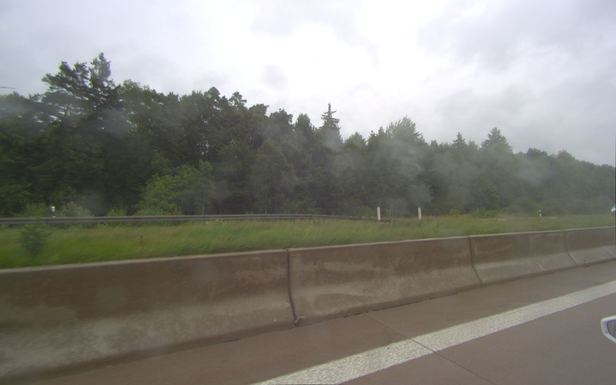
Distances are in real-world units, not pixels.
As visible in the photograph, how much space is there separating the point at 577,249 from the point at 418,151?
2226 inches

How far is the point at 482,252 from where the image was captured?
5.76m

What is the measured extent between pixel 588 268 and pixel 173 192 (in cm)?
4369

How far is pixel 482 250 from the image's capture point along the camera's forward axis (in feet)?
18.7

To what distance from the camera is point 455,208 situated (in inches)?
1877

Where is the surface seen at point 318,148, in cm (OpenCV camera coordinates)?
(146, -797, 5602)

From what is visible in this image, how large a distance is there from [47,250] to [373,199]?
183 ft

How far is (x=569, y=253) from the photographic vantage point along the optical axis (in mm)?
7210

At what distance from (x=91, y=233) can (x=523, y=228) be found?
7945 millimetres

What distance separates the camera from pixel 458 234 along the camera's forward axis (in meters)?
5.58

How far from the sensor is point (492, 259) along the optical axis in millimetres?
5810

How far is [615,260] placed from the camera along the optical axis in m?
7.77

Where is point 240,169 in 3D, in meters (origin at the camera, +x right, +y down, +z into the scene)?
(-11.34, -3.96, 51.05)

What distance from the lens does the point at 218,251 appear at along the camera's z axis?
3568mm

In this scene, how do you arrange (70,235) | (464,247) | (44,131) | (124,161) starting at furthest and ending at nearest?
(124,161), (44,131), (464,247), (70,235)

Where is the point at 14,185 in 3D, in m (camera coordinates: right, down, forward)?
(-34.88, -1.04, 37.24)

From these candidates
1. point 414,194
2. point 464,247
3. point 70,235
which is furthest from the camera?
point 414,194

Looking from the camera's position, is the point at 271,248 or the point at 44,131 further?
the point at 44,131

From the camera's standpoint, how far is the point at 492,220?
24.8ft

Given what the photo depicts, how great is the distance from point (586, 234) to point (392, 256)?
6511 mm

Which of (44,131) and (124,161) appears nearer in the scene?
(44,131)

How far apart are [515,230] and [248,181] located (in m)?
46.9
